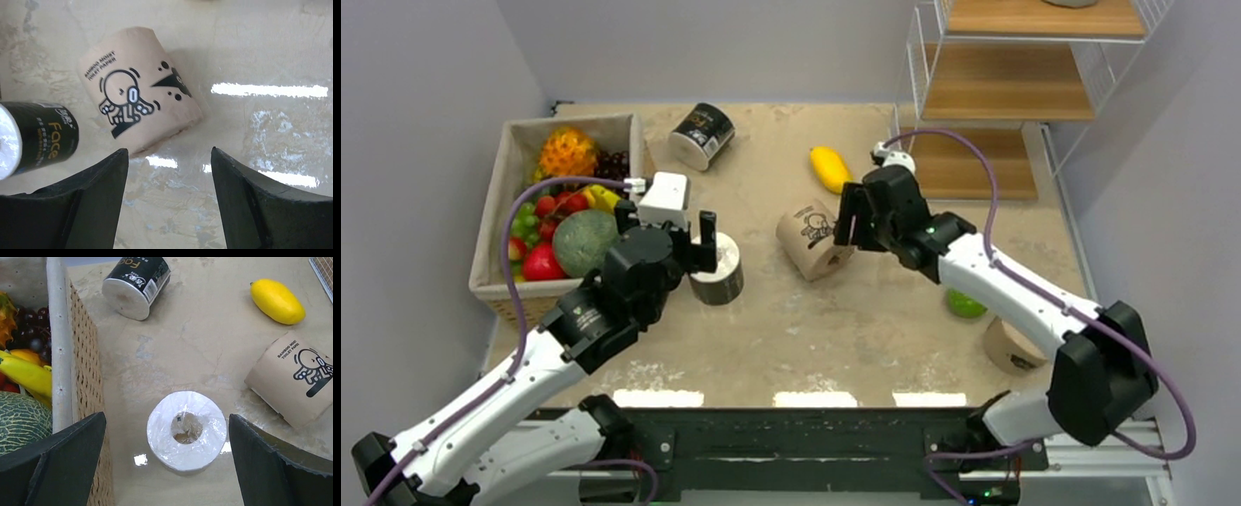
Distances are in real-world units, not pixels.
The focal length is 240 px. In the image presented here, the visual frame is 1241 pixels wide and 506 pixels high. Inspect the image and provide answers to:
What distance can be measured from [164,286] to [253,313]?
0.192m

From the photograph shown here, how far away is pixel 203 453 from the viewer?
0.902 feet

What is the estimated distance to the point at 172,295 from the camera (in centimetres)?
52.2

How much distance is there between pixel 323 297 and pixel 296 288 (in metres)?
0.061

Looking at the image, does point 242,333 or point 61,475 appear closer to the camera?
point 61,475

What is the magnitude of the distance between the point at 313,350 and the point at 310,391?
0.065 meters

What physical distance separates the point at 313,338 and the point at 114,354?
1.298 feet

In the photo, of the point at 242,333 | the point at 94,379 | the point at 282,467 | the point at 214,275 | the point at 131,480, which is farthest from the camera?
the point at 214,275

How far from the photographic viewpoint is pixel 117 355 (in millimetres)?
464

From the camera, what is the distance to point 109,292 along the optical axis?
1.477ft

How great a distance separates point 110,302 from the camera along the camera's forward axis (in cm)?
47.9

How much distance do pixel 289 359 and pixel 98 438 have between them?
0.938 feet

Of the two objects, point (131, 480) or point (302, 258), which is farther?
point (302, 258)

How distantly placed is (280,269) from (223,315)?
20.1cm

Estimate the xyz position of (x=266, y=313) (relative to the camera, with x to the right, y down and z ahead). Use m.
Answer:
(0.203, -0.137, 0.464)

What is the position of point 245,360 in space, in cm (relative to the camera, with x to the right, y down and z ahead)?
(15.0, -3.9, 43.9)

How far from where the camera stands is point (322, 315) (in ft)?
1.549

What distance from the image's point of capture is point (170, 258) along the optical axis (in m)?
0.574

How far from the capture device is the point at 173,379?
0.433m

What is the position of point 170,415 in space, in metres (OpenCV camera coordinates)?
(0.005, 0.043, 0.297)

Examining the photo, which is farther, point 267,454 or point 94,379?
point 94,379

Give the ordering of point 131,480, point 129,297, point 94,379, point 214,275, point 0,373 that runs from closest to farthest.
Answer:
point 0,373 → point 131,480 → point 94,379 → point 129,297 → point 214,275

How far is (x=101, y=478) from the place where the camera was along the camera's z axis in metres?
0.315
